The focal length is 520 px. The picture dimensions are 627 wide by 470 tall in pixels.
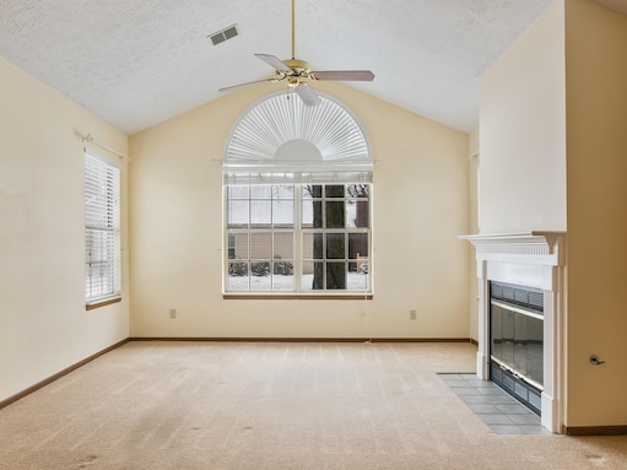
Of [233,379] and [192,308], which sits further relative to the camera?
[192,308]

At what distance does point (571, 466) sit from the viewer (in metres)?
2.82

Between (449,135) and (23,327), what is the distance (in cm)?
515

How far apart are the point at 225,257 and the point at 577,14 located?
4701 mm

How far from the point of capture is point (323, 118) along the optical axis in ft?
21.8

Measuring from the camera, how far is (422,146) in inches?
259

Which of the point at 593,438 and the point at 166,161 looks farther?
the point at 166,161

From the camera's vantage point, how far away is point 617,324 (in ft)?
10.9

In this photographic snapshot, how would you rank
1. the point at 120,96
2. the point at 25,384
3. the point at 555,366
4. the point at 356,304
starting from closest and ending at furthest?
the point at 555,366 < the point at 25,384 < the point at 120,96 < the point at 356,304

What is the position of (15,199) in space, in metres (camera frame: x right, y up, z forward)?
(-2.36, 0.28, 4.02)

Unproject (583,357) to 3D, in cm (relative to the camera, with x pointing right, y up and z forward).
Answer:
(170, -77, 329)

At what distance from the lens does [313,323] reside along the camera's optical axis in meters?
6.54

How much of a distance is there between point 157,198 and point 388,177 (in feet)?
9.73

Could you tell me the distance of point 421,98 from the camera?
19.5 feet

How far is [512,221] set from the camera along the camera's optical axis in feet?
13.4

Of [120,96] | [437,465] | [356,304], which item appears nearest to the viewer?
[437,465]

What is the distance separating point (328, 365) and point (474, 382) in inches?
56.3

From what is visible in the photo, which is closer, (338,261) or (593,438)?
(593,438)

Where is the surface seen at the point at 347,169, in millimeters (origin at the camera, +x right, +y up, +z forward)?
(436, 829, 6621)

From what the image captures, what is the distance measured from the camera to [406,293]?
21.5 ft

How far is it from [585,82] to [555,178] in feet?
2.02

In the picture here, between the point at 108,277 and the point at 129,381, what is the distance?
188cm

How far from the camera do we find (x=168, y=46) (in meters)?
4.71
